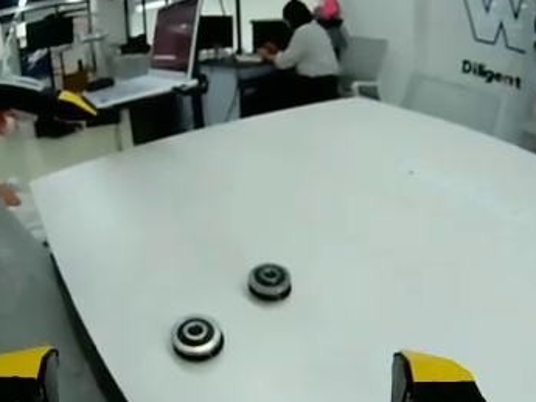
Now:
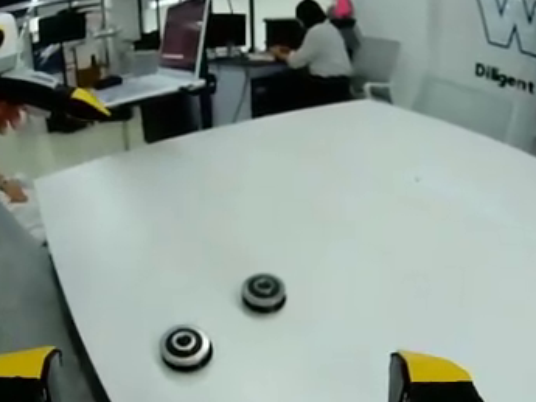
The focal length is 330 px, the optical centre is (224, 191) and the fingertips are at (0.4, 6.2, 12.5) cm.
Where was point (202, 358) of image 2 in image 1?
[214, 348]
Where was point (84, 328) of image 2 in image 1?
[90, 323]
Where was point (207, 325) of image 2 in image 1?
[216, 315]
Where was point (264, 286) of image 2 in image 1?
[270, 275]
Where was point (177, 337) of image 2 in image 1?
[188, 327]
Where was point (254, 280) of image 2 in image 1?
[259, 269]
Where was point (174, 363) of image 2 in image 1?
[186, 353]
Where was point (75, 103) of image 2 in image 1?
[64, 105]
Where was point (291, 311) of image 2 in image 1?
[296, 300]
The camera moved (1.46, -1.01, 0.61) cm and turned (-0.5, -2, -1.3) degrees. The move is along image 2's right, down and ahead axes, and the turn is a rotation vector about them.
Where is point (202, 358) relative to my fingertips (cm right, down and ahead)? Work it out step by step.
Same point in image 1: (214, 348)
Lens distortion: noticeable, but triangulation still works here
With the camera's turn undone = (214, 348) rotated by (0.5, 2, 1.3) degrees = (222, 344)
Disparity in x = 222 - 202 = 20 px
Pixels from centre = 222 - 224 = -2 px
Depth = (focal length * move right - pixels from centre * move ahead) / disparity = (330 * 1.46 - (-2) * 0.61) / 20 = (481.8 - (-1.22)) / 20 = 483.02 / 20 = 24.2 cm
Right of the camera ~ -1.8 cm
Down from the camera ~ 13.6 cm
Offset = (right, down, depth) - fingertips = (-1.8, 13.6, 24.2) - (0.4, 6.2, 12.5) = (-2.2, 7.4, 11.7) cm
Between the fingers? no
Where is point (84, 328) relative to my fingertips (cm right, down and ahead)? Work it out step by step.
Same point in image 1: (90, 323)
Lens distortion: too large to triangulate
Estimated depth ~ 28.0 cm
Right of the camera ~ -13.6 cm
Down from the camera ~ 13.3 cm
Offset = (right, down, depth) - fingertips = (-13.6, 13.3, 28.0) - (0.4, 6.2, 12.5) = (-14.0, 7.1, 15.5) cm
Between the fingers? no
